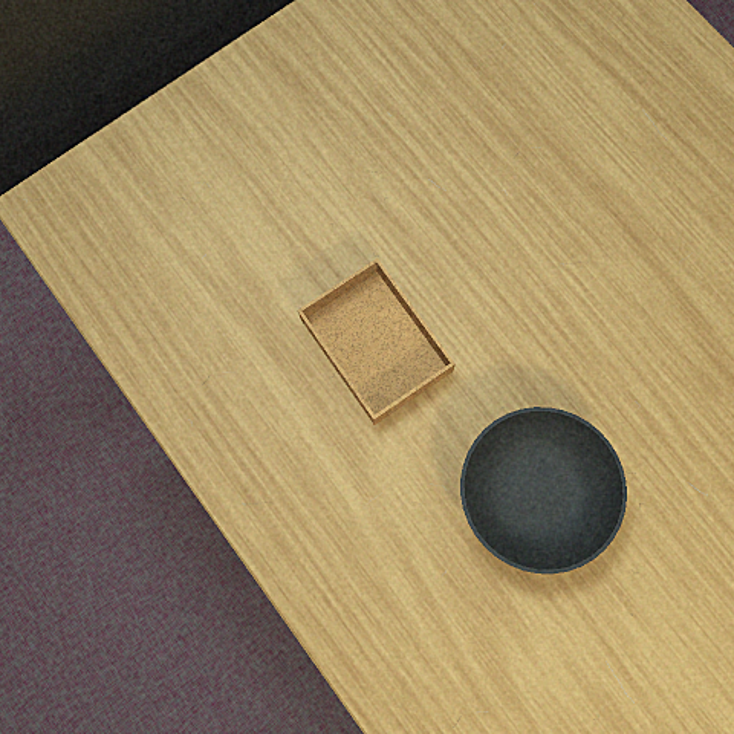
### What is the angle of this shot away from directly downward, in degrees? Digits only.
14

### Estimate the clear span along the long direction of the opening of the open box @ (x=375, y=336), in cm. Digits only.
10.0

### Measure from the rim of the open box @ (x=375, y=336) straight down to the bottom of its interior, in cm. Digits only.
2.3

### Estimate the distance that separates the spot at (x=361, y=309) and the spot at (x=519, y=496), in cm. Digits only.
19.2

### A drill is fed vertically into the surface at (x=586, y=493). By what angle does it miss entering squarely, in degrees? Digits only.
33

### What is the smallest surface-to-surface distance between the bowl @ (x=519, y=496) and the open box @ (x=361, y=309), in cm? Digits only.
5.4

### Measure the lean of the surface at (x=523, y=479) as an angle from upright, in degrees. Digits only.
90

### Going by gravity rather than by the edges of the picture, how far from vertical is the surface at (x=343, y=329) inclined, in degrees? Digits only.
90

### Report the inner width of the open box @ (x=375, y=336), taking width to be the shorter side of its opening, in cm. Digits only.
7.1

